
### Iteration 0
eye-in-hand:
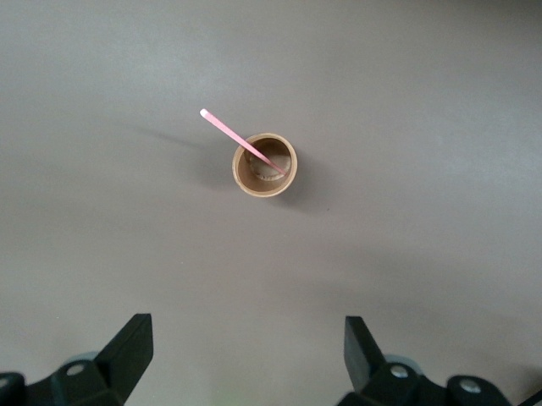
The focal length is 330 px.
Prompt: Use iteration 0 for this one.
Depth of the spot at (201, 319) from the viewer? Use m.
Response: 0.595 m

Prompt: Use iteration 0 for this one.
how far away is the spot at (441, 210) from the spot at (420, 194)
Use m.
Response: 0.045 m


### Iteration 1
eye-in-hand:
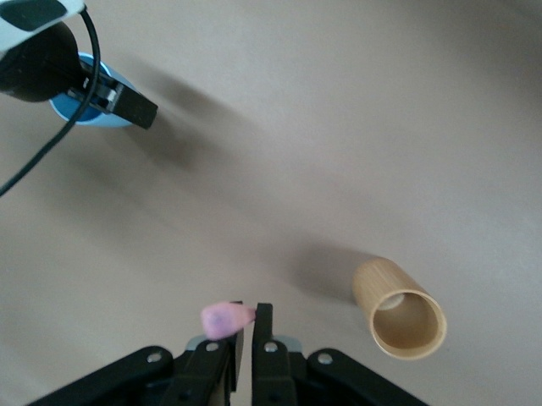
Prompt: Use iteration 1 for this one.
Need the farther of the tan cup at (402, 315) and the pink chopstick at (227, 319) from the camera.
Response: the tan cup

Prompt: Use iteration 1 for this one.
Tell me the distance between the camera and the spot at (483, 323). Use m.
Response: 0.476 m

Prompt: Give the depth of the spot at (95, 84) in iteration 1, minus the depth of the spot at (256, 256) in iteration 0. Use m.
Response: -0.271 m

